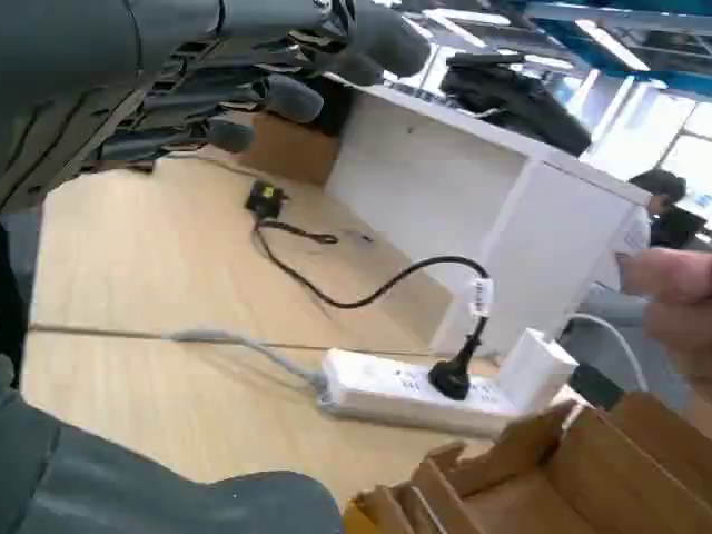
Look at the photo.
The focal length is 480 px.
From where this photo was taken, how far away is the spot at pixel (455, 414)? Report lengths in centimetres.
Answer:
~39 cm
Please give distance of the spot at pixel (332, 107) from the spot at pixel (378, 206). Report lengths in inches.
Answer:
~11 in
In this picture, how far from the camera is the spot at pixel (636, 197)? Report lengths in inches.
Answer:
~22 in
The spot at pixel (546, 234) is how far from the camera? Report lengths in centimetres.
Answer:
~54 cm
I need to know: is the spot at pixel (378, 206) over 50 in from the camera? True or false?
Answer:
false
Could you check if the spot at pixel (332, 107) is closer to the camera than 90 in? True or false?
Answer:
true
